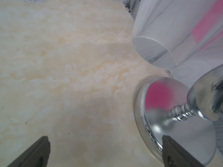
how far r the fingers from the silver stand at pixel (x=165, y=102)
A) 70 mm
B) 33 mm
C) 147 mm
C
